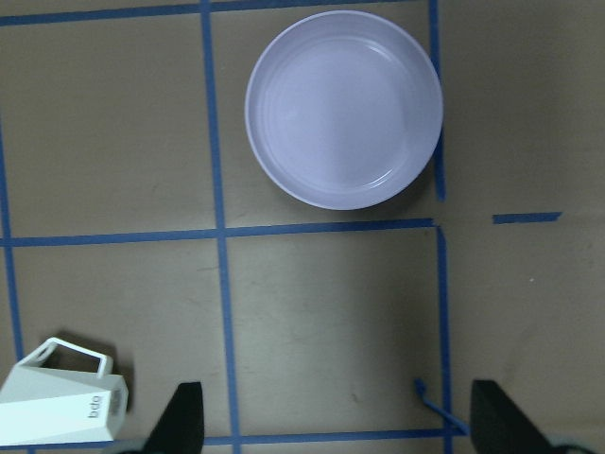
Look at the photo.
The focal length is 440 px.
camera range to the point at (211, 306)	48.7 cm
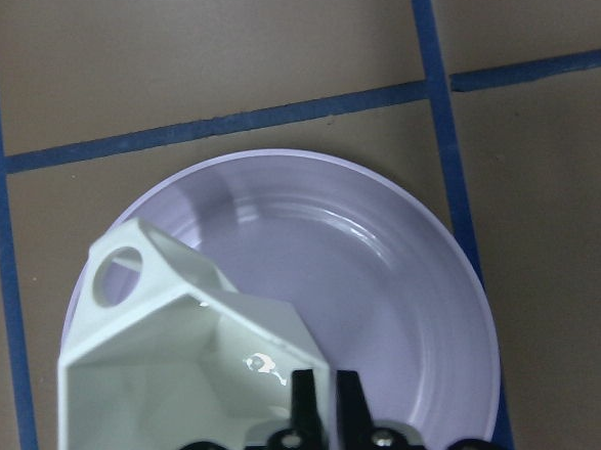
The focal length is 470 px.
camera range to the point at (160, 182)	23.4 cm
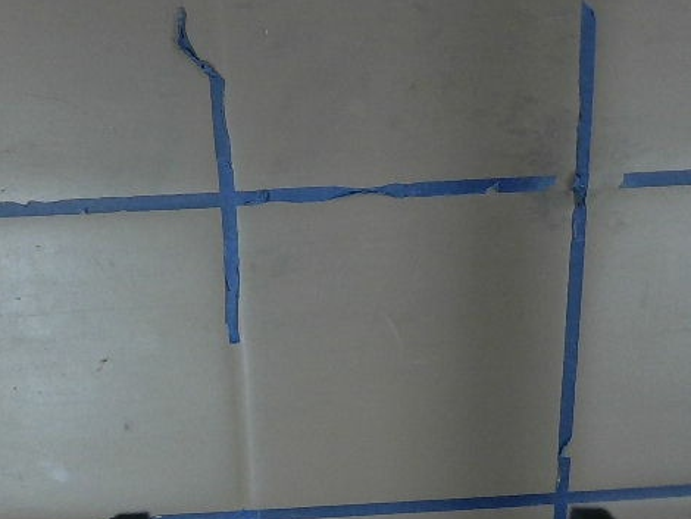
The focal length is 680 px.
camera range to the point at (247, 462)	49.1 cm
